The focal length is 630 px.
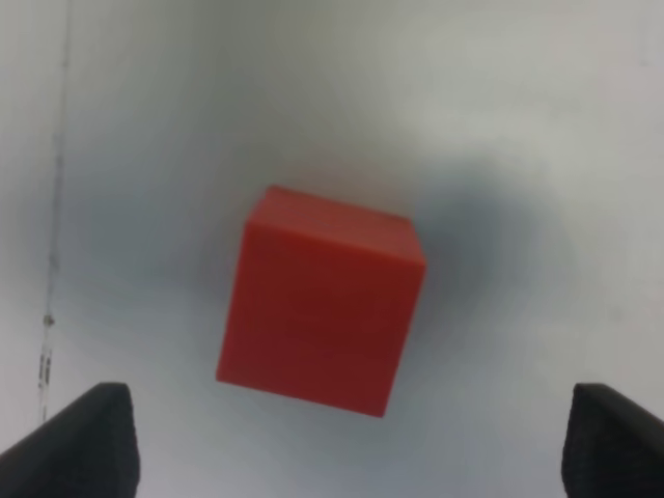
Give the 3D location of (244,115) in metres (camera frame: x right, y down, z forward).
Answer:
(-0.022, -0.033, 0.162)

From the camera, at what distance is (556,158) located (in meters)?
0.159

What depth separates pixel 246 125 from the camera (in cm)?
16.3

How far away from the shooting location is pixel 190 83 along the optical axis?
160 millimetres

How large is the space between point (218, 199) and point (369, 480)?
3.96 inches

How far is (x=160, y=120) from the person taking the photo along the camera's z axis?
164 millimetres

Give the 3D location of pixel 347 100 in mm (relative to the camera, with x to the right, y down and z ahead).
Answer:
(4, -36, 158)

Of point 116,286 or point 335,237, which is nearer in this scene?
point 335,237

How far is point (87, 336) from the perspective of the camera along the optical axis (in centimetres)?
19.0

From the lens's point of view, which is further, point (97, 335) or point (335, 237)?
point (97, 335)

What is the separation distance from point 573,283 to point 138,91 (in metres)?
0.125

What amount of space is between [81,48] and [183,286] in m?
0.068

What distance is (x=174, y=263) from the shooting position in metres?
0.179

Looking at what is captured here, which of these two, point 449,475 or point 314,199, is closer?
point 314,199

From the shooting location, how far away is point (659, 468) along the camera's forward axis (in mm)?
91

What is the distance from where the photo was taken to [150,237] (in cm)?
17.6

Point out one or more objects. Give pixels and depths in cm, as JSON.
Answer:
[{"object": "red cube", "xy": [323, 300], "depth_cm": 14.4}]

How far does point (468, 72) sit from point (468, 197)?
1.25 inches
